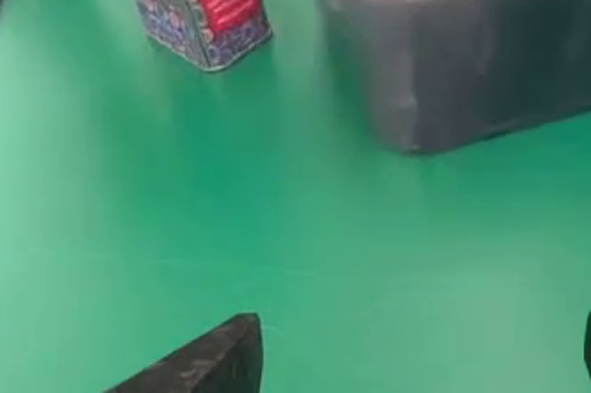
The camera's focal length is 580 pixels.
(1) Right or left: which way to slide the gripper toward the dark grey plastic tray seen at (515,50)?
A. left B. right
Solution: B
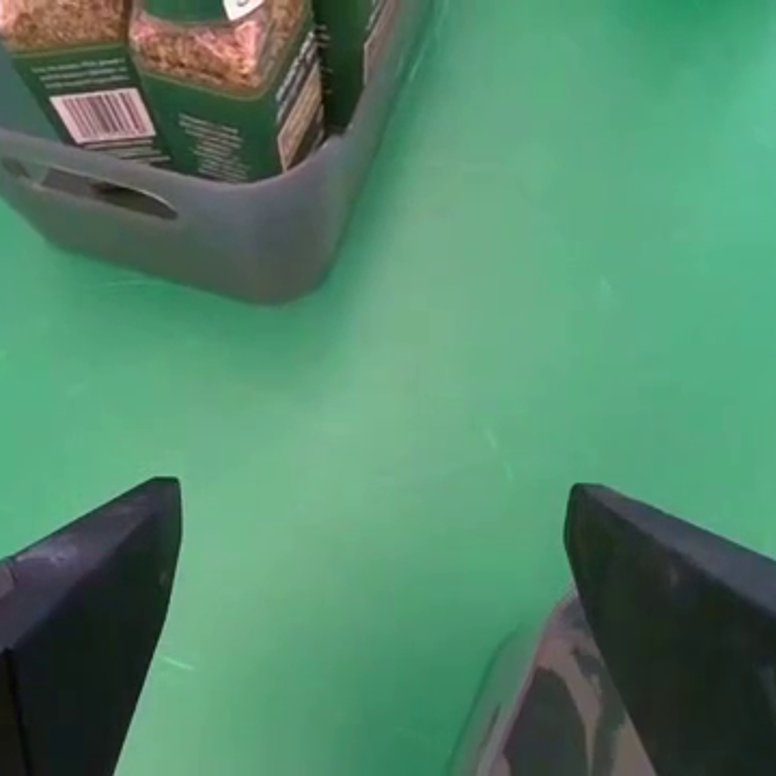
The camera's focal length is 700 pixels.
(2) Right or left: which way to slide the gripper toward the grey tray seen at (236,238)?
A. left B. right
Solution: A
